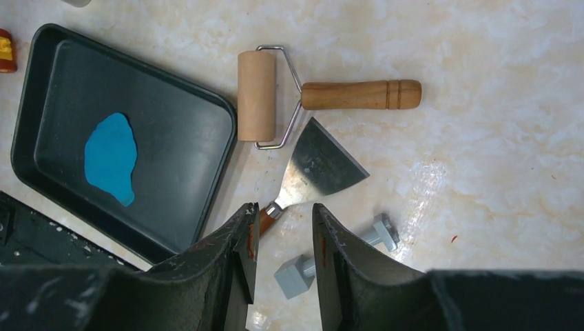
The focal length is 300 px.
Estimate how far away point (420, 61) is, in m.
0.300
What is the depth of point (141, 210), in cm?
41.7
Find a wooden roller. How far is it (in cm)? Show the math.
Position in the image: (380, 94)
Edge pixels: (301, 95), (421, 94)
Apparent size = √((421 − 301)² + (95 − 94)²) = 120 px
Real size ≈ 11.5 cm
Distance from the camera = focal length × real size ÷ apparent size = 300 × 11.5 ÷ 120 = 28.8 cm
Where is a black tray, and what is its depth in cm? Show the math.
Position in the image: (88, 83)
Edge pixels: (81, 218), (147, 64)
Apparent size = √((147 − 81)² + (218 − 64)²) = 168 px
Real size ≈ 23.9 cm
Distance from the camera = focal length × real size ÷ apparent size = 300 × 23.9 ÷ 168 = 42.7 cm
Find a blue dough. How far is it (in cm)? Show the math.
Position in the image: (110, 146)
Edge pixels: (110, 115), (110, 193)
Apparent size = 193 − 115 = 78 px
Real size ≈ 11.2 cm
Distance from the camera = focal length × real size ÷ apparent size = 300 × 11.2 ÷ 78 = 43.1 cm
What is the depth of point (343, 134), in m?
0.328
